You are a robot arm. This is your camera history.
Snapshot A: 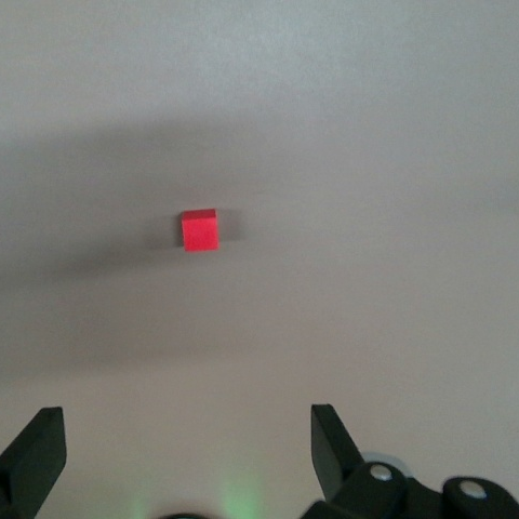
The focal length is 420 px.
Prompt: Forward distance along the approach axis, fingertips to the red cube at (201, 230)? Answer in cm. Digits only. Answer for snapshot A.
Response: 27.2

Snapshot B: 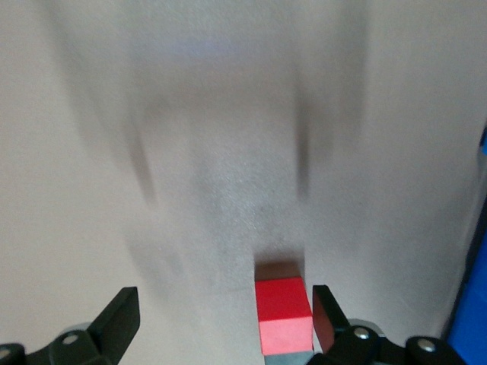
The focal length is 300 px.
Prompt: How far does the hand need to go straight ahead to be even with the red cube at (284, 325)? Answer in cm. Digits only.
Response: 1.6

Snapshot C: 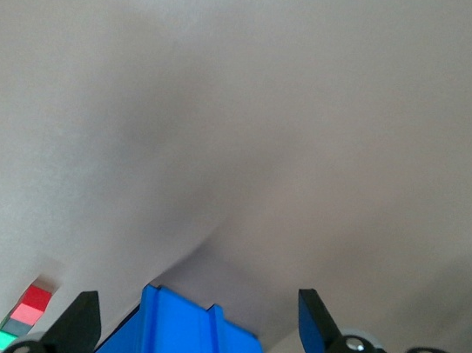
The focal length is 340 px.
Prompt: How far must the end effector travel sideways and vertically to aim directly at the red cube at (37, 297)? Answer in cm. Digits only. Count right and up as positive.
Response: (-25.7, -16.2)

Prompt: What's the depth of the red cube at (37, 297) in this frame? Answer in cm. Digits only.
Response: 49.2

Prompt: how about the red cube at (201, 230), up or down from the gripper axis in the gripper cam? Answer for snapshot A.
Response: up

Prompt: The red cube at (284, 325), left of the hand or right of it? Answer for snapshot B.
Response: right

